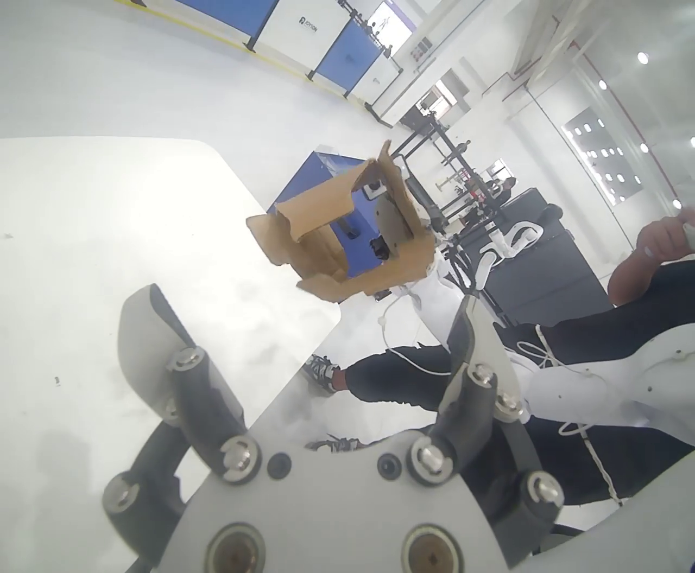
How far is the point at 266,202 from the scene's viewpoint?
6.147ft

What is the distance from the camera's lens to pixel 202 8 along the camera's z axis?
2.43 m

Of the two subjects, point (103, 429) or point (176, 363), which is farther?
point (103, 429)

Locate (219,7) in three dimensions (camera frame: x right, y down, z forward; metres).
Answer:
(-1.267, -2.976, 2.522)

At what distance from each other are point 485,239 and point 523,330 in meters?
2.85

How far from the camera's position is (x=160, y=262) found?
0.44 metres

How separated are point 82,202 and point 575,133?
753.7 cm

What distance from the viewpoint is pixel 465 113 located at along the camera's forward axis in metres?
5.73

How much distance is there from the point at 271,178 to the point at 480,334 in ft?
7.34

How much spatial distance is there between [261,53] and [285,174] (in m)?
2.50

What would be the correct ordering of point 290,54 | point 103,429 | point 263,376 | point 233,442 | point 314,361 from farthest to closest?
1. point 290,54
2. point 314,361
3. point 263,376
4. point 103,429
5. point 233,442

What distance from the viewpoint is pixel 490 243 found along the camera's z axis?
9.628ft

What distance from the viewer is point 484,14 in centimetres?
384.7

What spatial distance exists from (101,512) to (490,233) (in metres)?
3.32

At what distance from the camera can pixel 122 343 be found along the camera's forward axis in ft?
0.24

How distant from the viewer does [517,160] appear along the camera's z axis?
5564 millimetres

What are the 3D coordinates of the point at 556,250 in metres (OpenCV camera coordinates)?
(2.967, -0.477, 3.392)

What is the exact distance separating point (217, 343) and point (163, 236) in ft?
0.73

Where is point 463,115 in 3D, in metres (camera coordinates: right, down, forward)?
(2.895, -3.899, 5.751)

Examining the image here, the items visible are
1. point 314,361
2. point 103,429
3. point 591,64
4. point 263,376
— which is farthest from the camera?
point 591,64

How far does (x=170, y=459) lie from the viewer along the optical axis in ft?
0.24

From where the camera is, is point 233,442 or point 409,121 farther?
point 409,121

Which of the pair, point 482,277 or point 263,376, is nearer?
point 263,376
